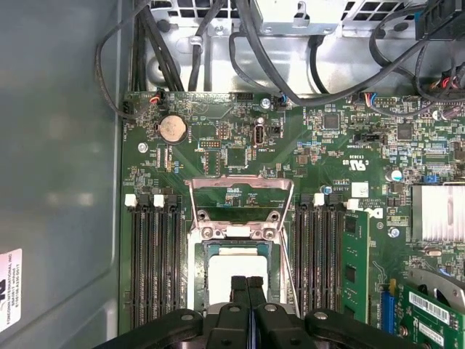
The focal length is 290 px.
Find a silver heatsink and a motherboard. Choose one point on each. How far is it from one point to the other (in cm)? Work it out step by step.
Silver heatsink: pixel (438, 205), depth ≈ 21.0 cm
Motherboard: pixel (330, 200), depth ≈ 20.5 cm
Offset across the image ≈ 8.2 cm
Depth offset = 21.0 - 20.5 = 0.5 cm
Distance = sqrt(offset across the image^2 + depth offset^2) = sqrt(8.2^2 + 0.5^2) = 8.2 cm
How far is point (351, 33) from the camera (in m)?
0.24
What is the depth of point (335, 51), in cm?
24.0
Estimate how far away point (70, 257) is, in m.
0.16
